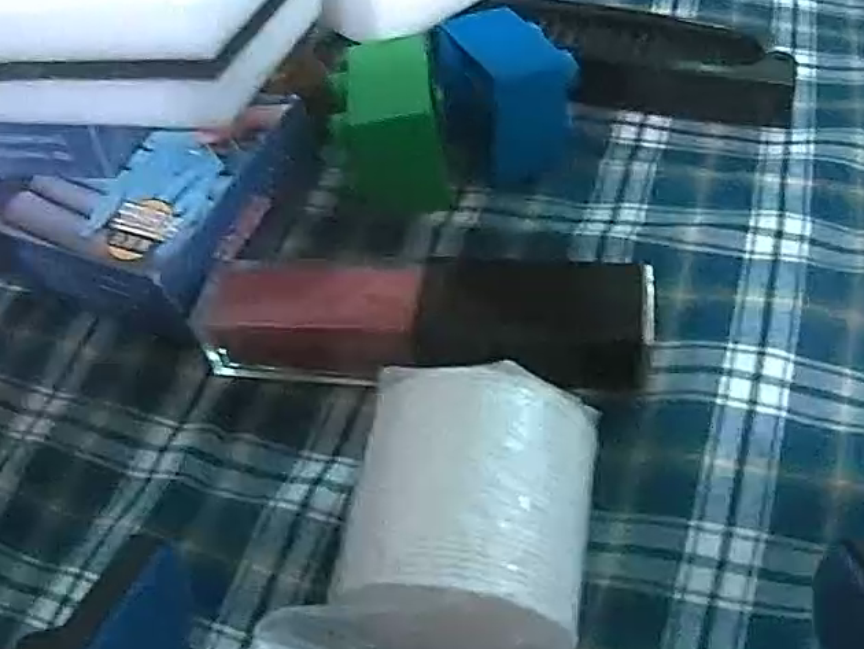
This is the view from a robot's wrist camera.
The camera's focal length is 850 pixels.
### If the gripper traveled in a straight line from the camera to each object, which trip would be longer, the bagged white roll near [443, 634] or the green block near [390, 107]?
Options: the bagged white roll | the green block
the green block

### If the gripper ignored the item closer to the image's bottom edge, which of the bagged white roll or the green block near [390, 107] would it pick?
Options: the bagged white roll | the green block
the green block

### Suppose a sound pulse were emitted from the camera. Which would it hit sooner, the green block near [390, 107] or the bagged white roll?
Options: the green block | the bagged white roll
the bagged white roll

